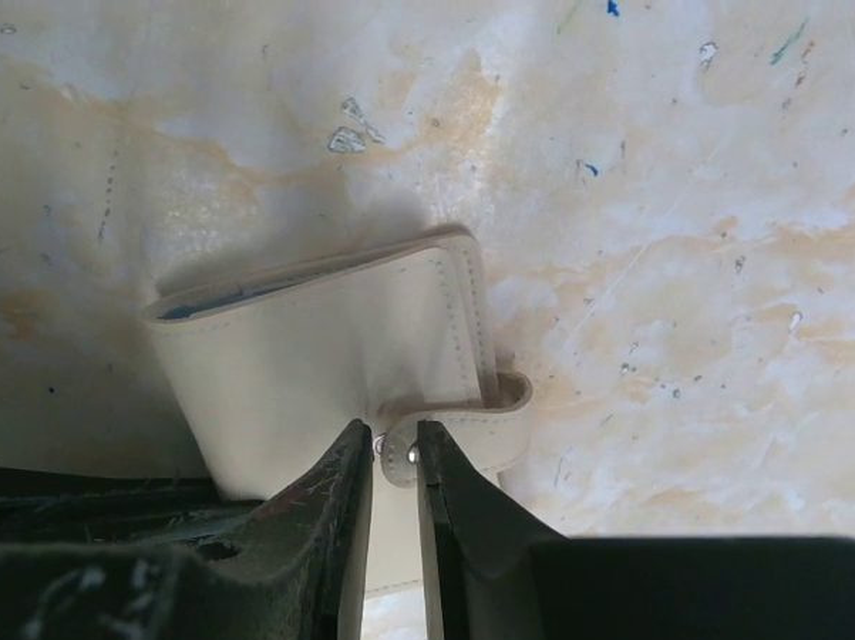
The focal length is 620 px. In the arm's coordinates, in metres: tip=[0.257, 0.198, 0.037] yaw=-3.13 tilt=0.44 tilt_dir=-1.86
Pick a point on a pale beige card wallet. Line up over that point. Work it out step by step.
Pale beige card wallet: pixel (305, 347)
Spot straight below the gripper: (393, 416)
Error right in the picture ≈ -0.020 m
Error up in the picture ≈ 0.021 m
Picture right, in the arm's axes = (cos(yaw), sin(yaw)) = (cos(-3.13), sin(-3.13)) = (-1.000, -0.012)
Picture up, in the arm's axes = (-sin(yaw), cos(yaw)) = (0.012, -1.000)
Move = error right × picture right + error up × picture up = -0.020 × (-1.000, -0.012) + 0.021 × (0.012, -1.000) = (0.020, -0.021) m
New position = tip + move = (0.257, 0.198) + (0.020, -0.021) = (0.277, 0.177) m
Length of the move = √(0.020² + (-0.021)²) = 0.029 m
Lined up to begin with (within 0.02 m)? 0.029 ≥ 0.02, so no
